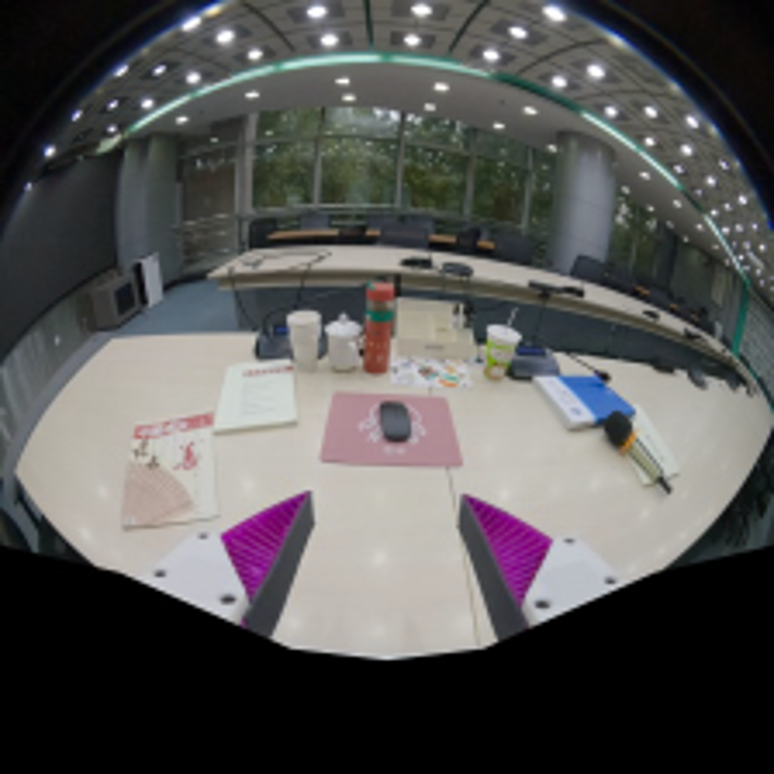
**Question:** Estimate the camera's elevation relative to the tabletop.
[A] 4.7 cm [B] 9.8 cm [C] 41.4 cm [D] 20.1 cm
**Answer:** C

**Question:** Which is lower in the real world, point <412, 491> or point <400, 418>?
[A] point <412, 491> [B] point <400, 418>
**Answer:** A

